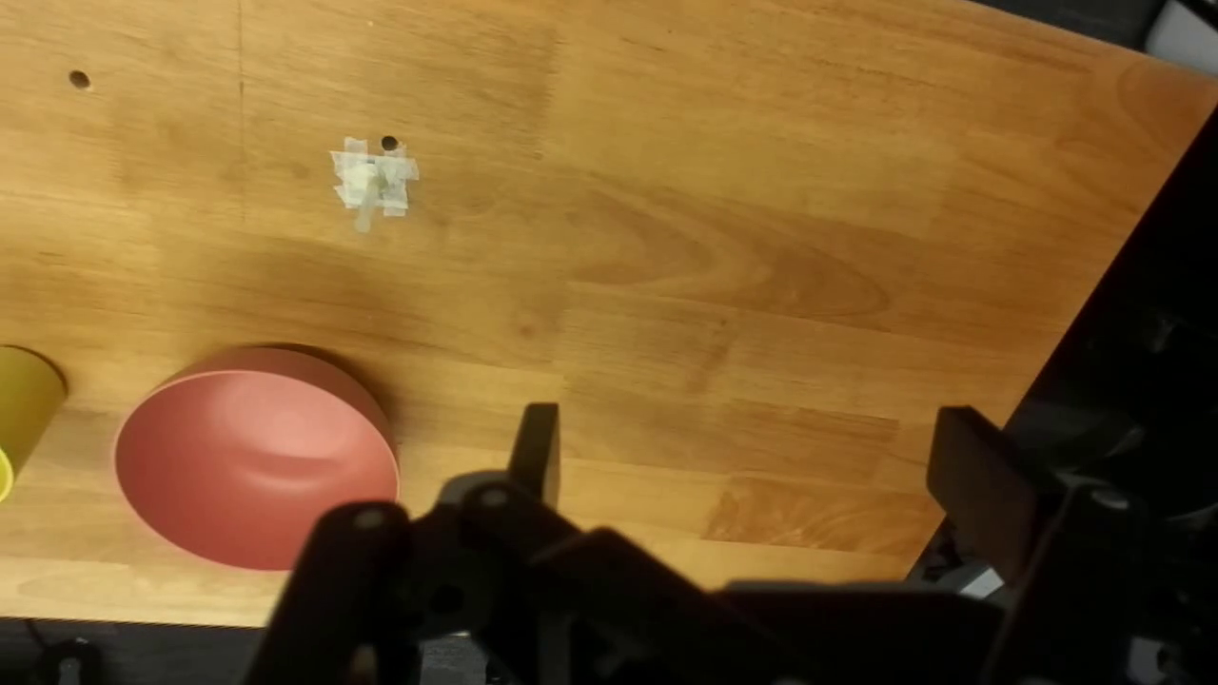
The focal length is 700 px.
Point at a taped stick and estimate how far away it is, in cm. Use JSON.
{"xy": [371, 180], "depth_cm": 41.9}
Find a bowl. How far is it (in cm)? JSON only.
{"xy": [256, 456], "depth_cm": 50.8}
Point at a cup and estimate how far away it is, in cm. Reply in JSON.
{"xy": [26, 398], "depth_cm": 42.3}
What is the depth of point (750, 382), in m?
0.533
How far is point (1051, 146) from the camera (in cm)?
46.0
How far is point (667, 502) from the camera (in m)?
0.590
